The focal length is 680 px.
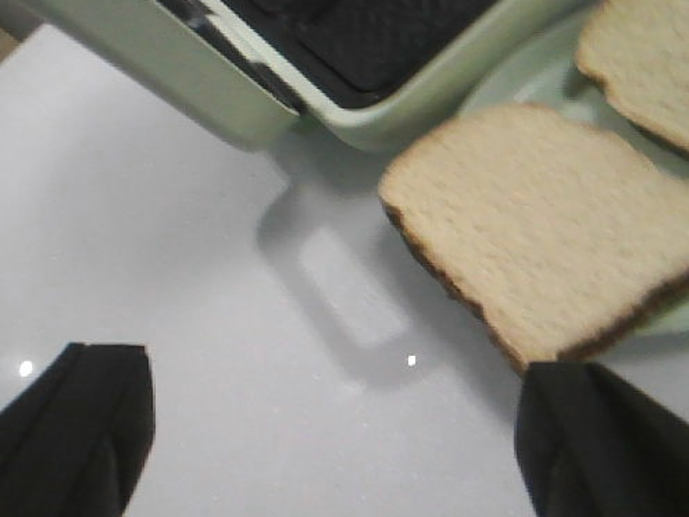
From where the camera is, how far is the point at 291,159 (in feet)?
1.420

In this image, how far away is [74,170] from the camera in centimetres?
56.9

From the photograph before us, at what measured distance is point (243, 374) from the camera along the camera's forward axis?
0.368m

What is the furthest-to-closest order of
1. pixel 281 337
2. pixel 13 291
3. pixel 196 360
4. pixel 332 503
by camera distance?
1. pixel 13 291
2. pixel 196 360
3. pixel 281 337
4. pixel 332 503

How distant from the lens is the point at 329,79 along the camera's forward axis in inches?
14.23

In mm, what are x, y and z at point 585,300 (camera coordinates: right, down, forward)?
(88, 15, 251)

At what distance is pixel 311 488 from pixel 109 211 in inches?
11.40

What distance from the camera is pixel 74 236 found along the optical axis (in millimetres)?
520

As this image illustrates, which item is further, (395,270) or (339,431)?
(395,270)

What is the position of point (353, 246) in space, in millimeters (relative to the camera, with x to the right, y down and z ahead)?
(5, -6, 372)

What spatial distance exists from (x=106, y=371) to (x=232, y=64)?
0.676 ft

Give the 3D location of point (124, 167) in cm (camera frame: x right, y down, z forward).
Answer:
(-17.2, -7.1, 53.1)

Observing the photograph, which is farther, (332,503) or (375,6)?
(375,6)

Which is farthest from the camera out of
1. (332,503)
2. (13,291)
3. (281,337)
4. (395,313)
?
(13,291)

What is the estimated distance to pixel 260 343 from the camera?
14.68 inches

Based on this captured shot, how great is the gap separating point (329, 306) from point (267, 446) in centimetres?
7.7

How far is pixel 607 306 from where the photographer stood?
9.74 inches

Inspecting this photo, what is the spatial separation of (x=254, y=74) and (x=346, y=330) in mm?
133

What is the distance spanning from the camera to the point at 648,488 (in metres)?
0.080

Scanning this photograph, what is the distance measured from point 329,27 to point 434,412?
0.223 metres

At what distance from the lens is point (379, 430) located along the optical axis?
0.312 metres

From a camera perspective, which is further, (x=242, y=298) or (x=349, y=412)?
(x=242, y=298)
